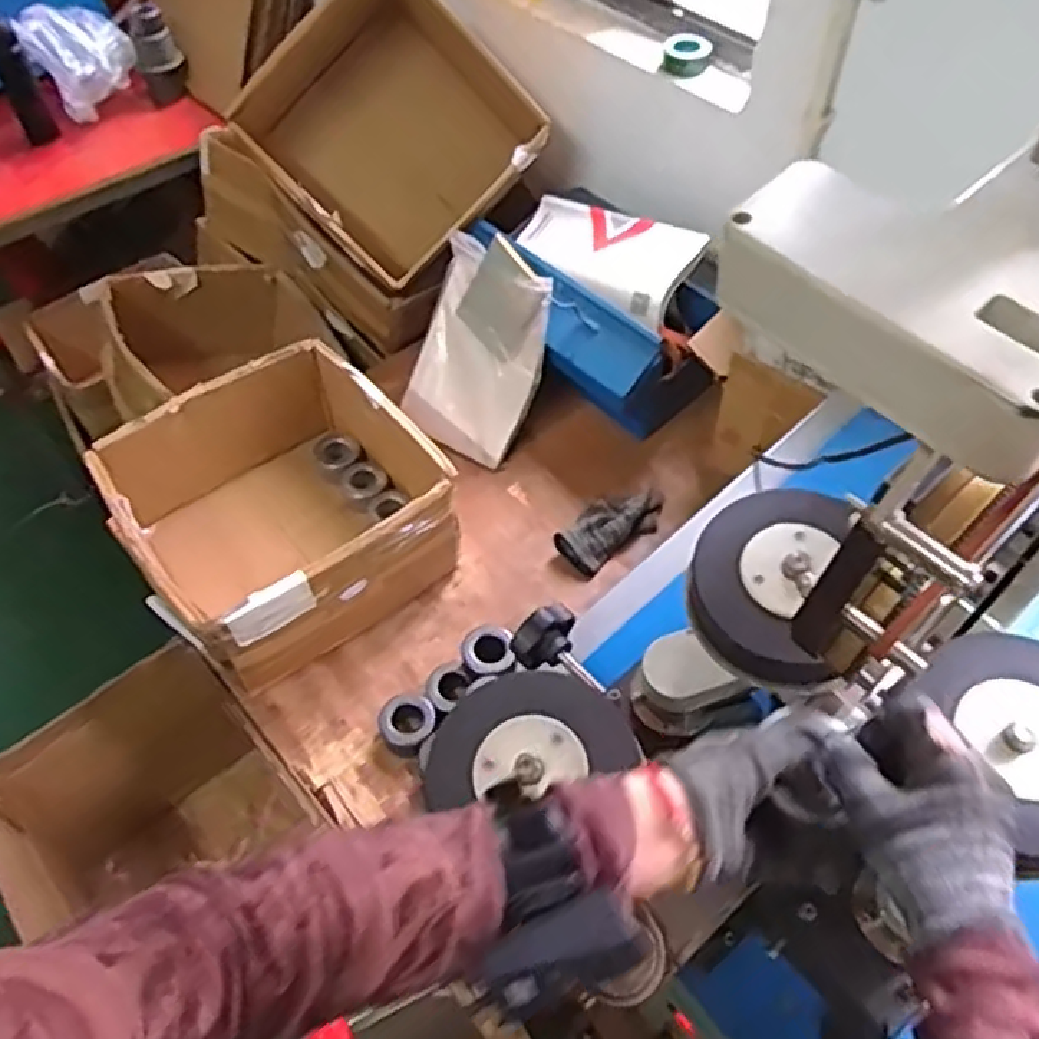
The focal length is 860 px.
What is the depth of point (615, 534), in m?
1.109
